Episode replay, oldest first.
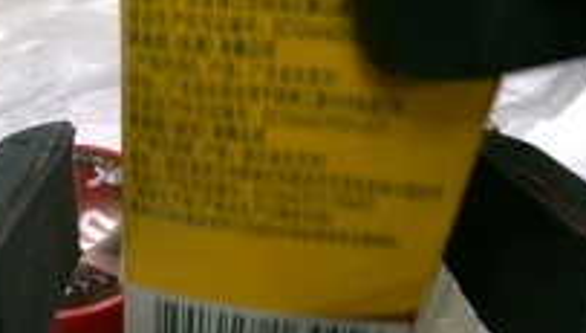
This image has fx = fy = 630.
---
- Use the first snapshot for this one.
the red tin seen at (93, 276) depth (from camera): 15.0 cm
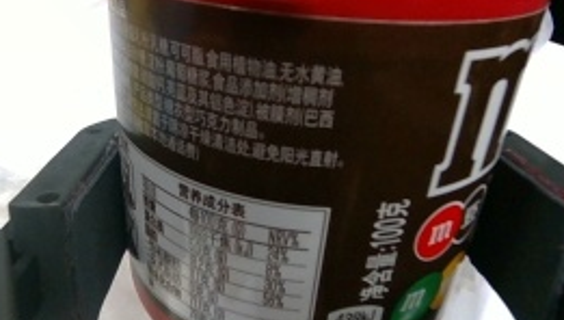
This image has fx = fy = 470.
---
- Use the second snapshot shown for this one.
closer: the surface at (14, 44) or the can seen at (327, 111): the can seen at (327, 111)
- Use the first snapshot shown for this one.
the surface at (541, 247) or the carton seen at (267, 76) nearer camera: the carton seen at (267, 76)
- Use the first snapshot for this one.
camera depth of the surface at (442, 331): 21.3 cm
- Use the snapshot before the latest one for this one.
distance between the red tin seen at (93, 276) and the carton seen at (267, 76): 11.0 cm
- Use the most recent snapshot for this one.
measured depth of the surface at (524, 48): 6.0 cm
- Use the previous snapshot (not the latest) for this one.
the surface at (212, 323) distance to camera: 7.2 cm
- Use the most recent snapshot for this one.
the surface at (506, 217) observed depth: 8.4 cm
